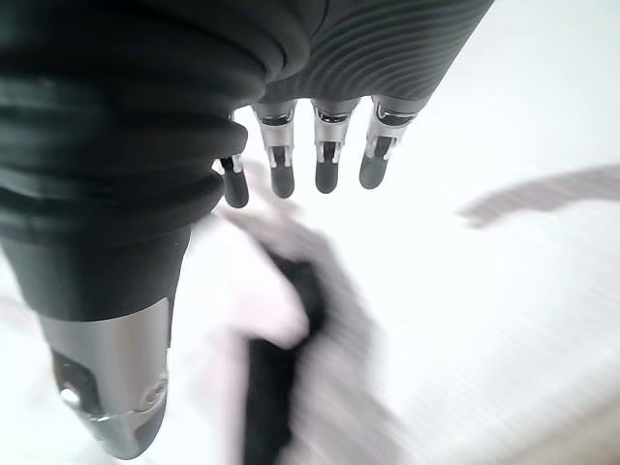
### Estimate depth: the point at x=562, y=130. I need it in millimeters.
about 237 mm

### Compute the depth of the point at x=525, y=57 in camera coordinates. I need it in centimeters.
about 27 cm

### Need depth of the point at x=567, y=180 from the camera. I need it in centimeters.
about 22 cm

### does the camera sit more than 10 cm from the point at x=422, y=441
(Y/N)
Y

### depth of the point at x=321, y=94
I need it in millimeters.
about 102 mm

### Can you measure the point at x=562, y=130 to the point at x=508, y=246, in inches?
about 4 in

